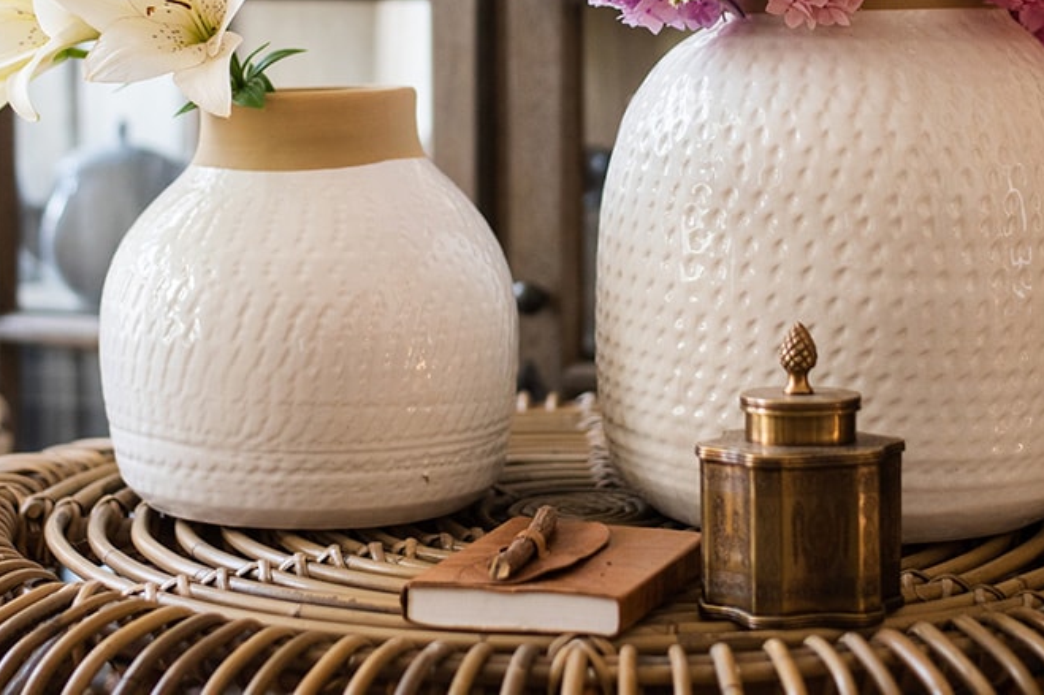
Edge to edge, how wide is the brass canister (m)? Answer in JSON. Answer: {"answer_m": 0.09}
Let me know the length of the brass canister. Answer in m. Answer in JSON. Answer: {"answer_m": 0.15}
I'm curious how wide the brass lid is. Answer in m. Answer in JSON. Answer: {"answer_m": 0.05}
